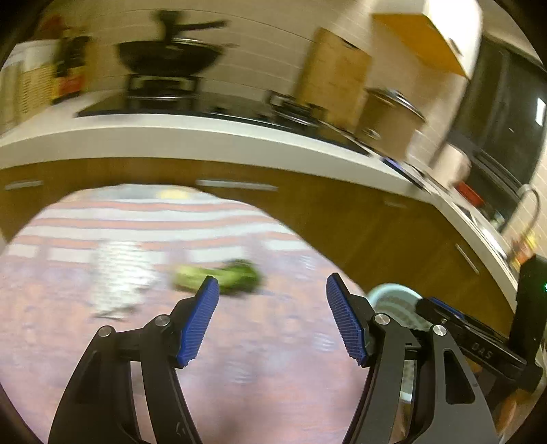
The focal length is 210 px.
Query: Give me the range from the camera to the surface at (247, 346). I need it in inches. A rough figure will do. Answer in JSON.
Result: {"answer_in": 7}
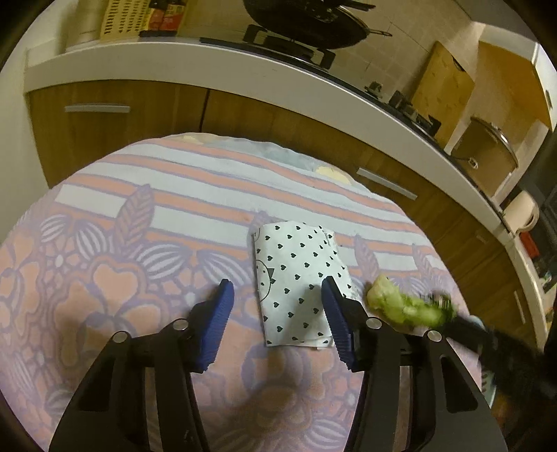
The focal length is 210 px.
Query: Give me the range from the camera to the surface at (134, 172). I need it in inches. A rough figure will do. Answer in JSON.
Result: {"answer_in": 6}
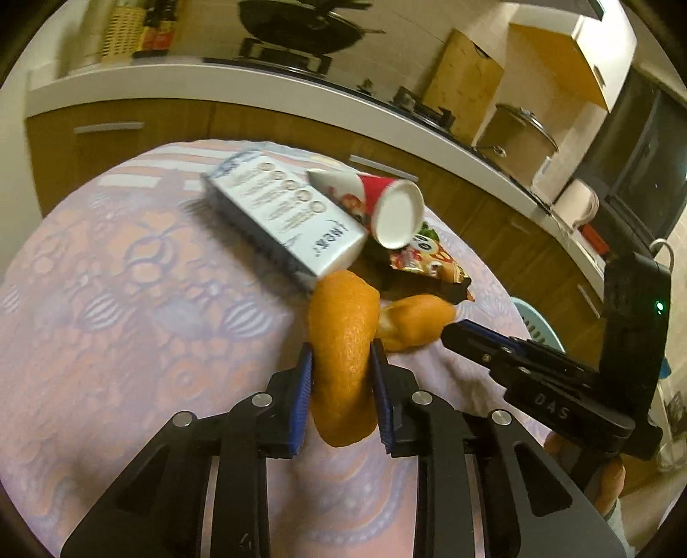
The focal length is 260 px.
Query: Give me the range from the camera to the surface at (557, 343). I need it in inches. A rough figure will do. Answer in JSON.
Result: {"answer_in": 17}
